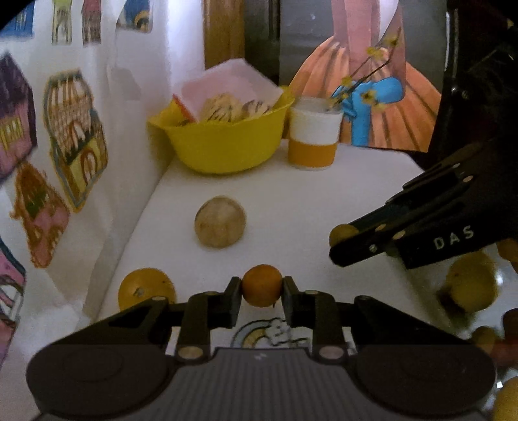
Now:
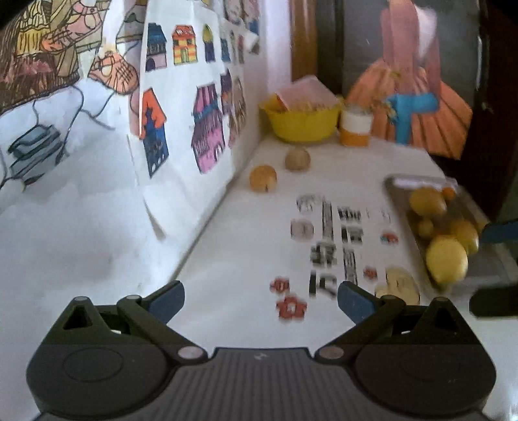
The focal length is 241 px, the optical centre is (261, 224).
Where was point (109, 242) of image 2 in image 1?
out of view
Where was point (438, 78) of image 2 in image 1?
[403, 60]
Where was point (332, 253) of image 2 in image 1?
out of view
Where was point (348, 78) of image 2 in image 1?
[287, 63]
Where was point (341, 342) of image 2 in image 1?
on the gripper
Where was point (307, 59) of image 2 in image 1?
[228, 38]
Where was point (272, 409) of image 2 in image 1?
on the gripper
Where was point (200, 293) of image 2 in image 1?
out of view
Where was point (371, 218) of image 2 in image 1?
hidden
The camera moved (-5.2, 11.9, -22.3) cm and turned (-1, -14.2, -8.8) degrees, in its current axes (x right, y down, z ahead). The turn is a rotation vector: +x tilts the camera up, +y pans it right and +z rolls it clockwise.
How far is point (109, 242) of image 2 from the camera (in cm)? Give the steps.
Same point in image 1: out of view, so can't triangulate
Estimated depth ≈ 16.3 cm
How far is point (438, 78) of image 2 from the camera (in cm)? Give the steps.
Same point in image 1: (403, 60)
Lens distortion: too large to triangulate
Estimated depth ≈ 60.0 cm
